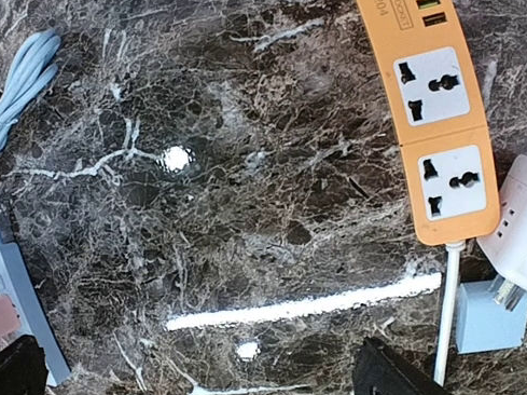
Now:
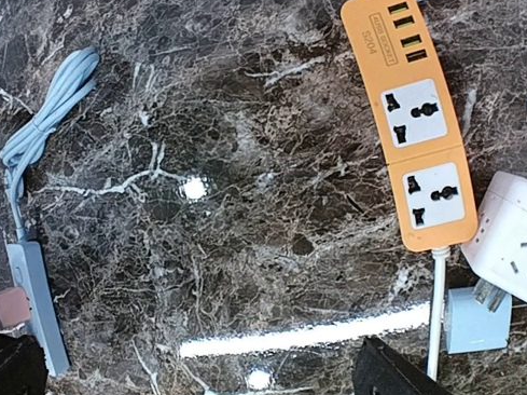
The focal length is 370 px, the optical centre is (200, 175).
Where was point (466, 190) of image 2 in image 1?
[488, 177]
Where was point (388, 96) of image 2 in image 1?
[402, 65]
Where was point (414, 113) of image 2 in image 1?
[432, 86]
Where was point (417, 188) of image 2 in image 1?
[434, 173]
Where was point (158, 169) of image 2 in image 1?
[133, 149]
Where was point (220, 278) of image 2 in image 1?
[206, 270]
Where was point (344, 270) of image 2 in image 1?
[345, 261]
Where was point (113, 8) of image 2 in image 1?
out of view
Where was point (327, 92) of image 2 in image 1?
[326, 59]
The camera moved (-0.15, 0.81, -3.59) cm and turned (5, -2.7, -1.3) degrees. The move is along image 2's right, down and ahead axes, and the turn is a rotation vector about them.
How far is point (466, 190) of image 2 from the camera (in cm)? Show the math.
Same point in image 1: (488, 177)
Lens distortion: too large to triangulate
Estimated depth ~ 17.4 cm
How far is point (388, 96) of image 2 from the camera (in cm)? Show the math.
Same point in image 1: (402, 65)
Lens distortion: too large to triangulate
Estimated depth ~ 19.4 cm
